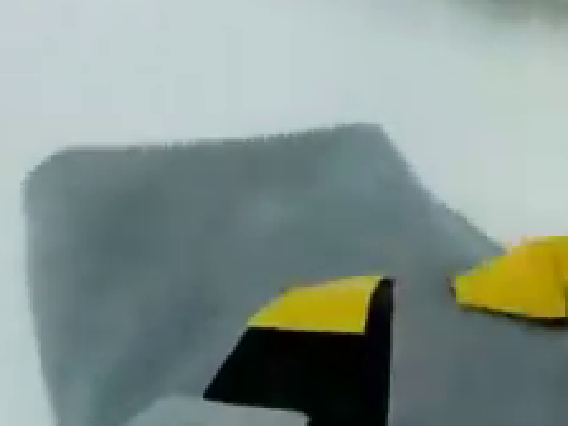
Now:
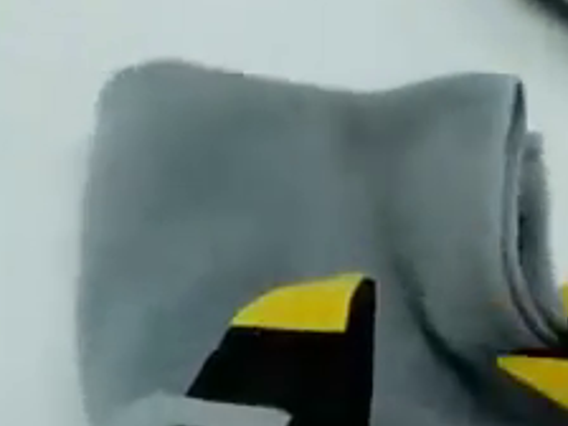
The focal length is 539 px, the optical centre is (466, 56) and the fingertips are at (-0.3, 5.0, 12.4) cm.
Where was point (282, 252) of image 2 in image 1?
[212, 296]
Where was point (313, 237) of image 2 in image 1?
[241, 274]
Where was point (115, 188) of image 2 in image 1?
[51, 274]
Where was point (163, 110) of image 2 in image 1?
[78, 195]
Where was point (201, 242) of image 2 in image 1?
[134, 304]
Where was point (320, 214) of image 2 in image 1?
[243, 253]
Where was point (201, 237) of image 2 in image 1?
[134, 299]
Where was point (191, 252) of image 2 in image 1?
[126, 315]
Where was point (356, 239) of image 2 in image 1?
[286, 268]
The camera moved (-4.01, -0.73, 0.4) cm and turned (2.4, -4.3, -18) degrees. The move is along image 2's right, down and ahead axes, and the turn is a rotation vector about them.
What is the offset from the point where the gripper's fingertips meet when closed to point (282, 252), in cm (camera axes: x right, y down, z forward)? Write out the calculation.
Same point in image 1: (212, 296)
Lens distortion: too large to triangulate
Estimated depth ≈ 15.9 cm
Right of the camera ≈ -6.0 cm
Down from the camera ≈ 6.3 cm
From the fingertips = (right, down, depth) − fingertips = (-6.0, 6.3, 15.9) − (-0.3, 5.0, 12.4) = (-5.7, 1.3, 3.5) cm
Would the fingertips close on that exact spot? no
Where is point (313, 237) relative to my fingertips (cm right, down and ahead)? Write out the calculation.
Same point in image 1: (241, 274)
Lens distortion: too large to triangulate
Estimated depth ≈ 16.9 cm
Right of the camera ≈ -5.2 cm
Down from the camera ≈ 6.1 cm
From the fingertips = (right, down, depth) − fingertips = (-5.2, 6.1, 16.9) − (-0.3, 5.0, 12.4) = (-4.9, 1.1, 4.5) cm
Would the fingertips close on that exact spot? no
